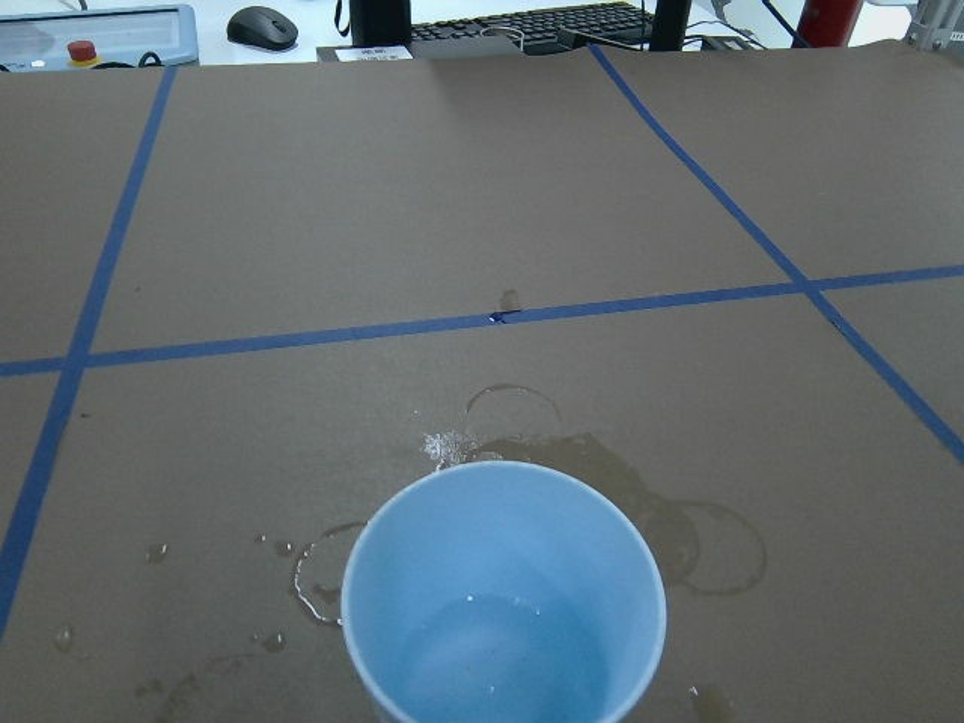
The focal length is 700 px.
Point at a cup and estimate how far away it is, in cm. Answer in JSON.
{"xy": [503, 598], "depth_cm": 22.4}
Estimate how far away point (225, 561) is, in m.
0.26
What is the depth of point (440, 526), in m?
0.20
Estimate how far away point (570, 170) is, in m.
0.50
